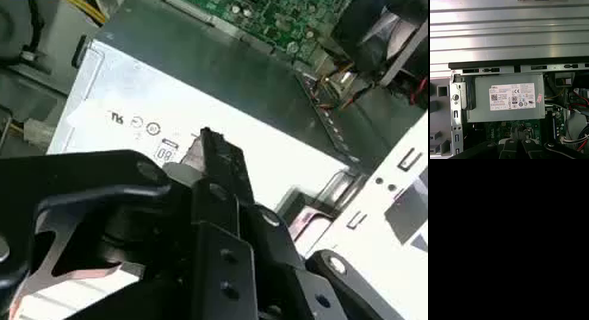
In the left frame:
camera to the point at (161,293) distance pls
Use inches. Round it.

Somewhere near 3 inches.

How much extra distance from the camera does the point at (284,21) have compared with the point at (419,95)? Use inches. Round it.

The point at (284,21) is 5 inches farther back.

Is the point at (278,186) more in the foreground than the point at (253,39)?

Yes

Guess how far the point at (12,27) is from the lens. Use inches. Round it.

Somewhere near 13 inches.

What distance separates the point at (419,95) from the point at (284,21)? Use inches. Round it.

Just about 6 inches.

What's the depth of the point at (125,184) in this frame? Use inches. Round it.

Depth: 4 inches.

